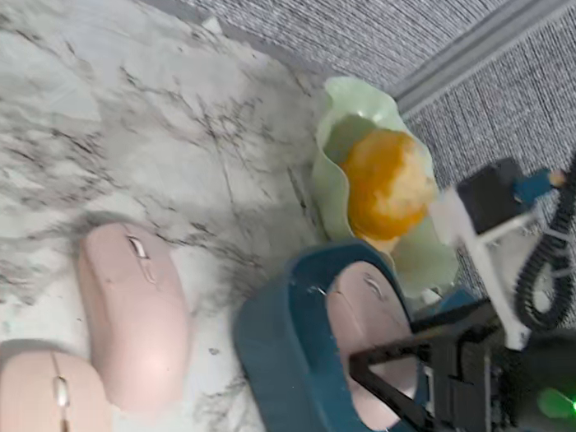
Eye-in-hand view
which farther the surface at <168, 294> vs the surface at <137, 51>:
surface at <137, 51>
depth of the surface at <526, 145> (inches):
28.6
estimated depth of the surface at <39, 243> (inches):
12.1
the surface at <282, 119>/the surface at <84, 174> farther from lens:
surface at <282, 119>
estimated 3D distance, the surface at <39, 243> to the surface at <137, 51> (inches):
7.3
line length the surface at <67, 263> to the surface at <282, 119> (inches):
11.6
the surface at <67, 263> depth (from camera) (inches):
12.4
point-to-point distance the surface at <526, 145>–the surface at <84, 174> (inches):
22.6
